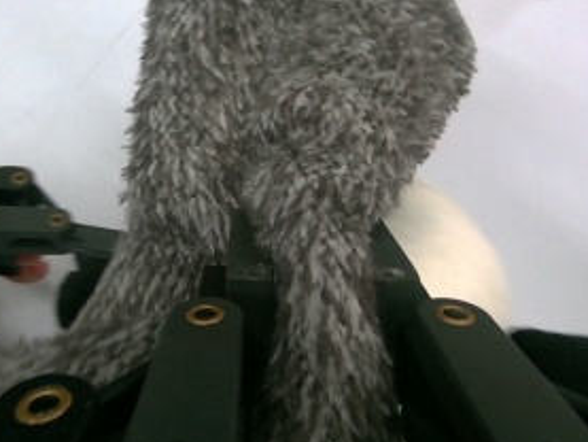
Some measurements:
Q1. What's the distance to the fuzzy grey knit hat at (294, 120) from the camera position (centimetres)?
A1. 9.2 cm

Q2. How far away does point (32, 37) sit from the point where this was shot (centimetres)?
A2. 28.7 cm

Q3. Point (289, 49) and point (472, 266): which one is nearer to the camera?
A3. point (289, 49)

